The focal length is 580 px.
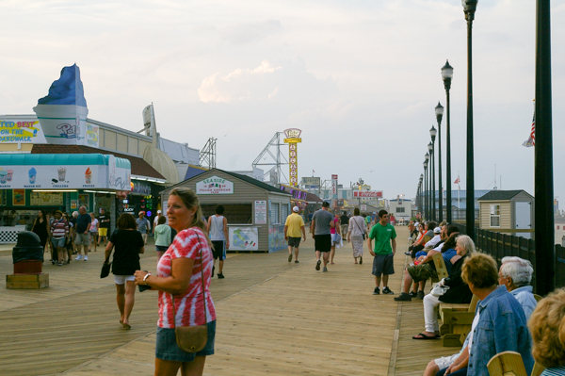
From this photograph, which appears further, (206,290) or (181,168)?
(181,168)

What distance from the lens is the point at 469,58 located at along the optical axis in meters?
12.1

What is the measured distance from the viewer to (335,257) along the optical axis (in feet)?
67.8

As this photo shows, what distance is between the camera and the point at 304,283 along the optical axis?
1302 centimetres

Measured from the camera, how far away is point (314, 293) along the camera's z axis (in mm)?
11438

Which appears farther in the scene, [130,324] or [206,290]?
[130,324]

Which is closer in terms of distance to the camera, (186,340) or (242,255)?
(186,340)

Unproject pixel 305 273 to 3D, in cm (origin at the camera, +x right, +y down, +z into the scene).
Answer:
(60, 222, 1497)

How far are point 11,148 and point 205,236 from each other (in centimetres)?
3107

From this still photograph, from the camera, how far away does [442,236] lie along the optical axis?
10.7 m

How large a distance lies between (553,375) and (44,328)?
7.43m

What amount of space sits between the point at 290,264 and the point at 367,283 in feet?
15.9

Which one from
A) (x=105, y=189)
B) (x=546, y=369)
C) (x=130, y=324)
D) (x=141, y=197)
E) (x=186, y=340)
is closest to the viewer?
(x=546, y=369)

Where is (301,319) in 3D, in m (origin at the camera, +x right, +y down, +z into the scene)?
(0.29, 1.99, 8.73)

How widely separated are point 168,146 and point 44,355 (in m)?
42.2

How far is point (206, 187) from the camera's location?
23.2 meters

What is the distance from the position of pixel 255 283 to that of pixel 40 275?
4.67 m

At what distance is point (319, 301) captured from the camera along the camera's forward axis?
10.5 m

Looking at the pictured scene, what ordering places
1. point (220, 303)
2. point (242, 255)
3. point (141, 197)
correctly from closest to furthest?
1. point (220, 303)
2. point (242, 255)
3. point (141, 197)

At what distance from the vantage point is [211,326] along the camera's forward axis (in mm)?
3602

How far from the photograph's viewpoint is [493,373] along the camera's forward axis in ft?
10.5

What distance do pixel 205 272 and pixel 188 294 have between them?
0.18m

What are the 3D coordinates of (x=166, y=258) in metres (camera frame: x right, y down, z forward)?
(-0.70, 0.43, 3.49)
